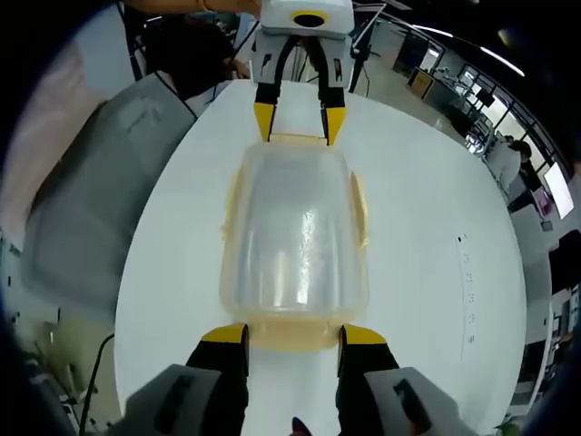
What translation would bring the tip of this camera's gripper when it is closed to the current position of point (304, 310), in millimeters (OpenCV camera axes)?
(1, 19, 47)

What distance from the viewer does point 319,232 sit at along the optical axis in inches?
8.25

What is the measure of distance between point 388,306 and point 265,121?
278 millimetres

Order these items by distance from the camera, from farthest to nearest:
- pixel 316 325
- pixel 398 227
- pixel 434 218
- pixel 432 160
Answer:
1. pixel 432 160
2. pixel 434 218
3. pixel 398 227
4. pixel 316 325

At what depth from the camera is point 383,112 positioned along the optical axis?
46.6 cm

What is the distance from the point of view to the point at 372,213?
282mm

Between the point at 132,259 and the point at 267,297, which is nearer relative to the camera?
the point at 267,297

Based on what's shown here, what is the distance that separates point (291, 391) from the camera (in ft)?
0.55

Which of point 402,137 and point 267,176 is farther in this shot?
point 402,137

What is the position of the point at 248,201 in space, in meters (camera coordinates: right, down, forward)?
(-0.051, -0.038, 0.219)

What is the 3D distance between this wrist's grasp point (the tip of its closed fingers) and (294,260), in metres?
0.07

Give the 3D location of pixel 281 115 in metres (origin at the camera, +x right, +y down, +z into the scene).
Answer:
(-0.022, -0.262, 0.368)

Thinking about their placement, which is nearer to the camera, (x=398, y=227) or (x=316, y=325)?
(x=316, y=325)

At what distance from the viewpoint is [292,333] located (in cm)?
11.8

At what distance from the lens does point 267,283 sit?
185 mm

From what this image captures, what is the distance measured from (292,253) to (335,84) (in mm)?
190

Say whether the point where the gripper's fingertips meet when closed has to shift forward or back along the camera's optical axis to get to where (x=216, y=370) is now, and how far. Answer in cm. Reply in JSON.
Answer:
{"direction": "back", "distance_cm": 6.9}

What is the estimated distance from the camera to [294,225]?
8.33 inches

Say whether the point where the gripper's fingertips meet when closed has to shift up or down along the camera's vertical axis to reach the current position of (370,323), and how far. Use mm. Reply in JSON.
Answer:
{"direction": "down", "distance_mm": 61}

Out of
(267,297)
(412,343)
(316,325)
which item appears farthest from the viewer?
(412,343)

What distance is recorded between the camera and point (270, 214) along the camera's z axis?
0.706 feet

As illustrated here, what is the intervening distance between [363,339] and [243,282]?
13.1cm

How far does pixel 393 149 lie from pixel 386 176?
0.383ft

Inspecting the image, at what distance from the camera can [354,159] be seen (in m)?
0.33

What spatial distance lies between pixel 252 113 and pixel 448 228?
49.4 centimetres

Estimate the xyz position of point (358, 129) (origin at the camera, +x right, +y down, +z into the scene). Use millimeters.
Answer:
(156, -245, 384)

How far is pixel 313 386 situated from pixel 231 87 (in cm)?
69.4
